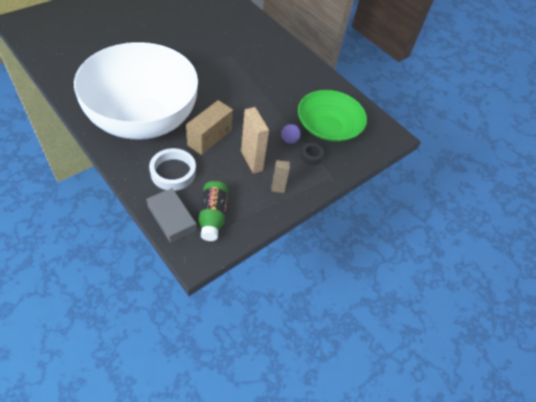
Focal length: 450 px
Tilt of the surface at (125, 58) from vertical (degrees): 13
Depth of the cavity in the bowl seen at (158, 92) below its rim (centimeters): 10
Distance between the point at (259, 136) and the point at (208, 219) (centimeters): 19
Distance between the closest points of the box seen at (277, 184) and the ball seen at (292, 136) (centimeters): 11
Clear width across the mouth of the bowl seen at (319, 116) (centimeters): 16
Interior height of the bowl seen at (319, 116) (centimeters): 4
